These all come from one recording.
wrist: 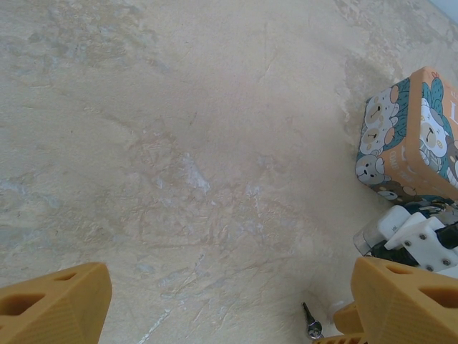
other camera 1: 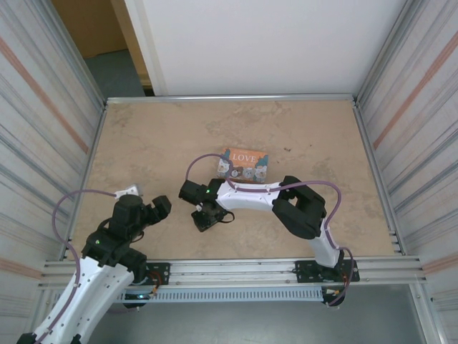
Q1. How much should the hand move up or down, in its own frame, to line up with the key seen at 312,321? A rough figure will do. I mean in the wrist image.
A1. 147 millimeters down

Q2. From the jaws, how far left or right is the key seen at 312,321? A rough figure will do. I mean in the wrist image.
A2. 70 millimeters right

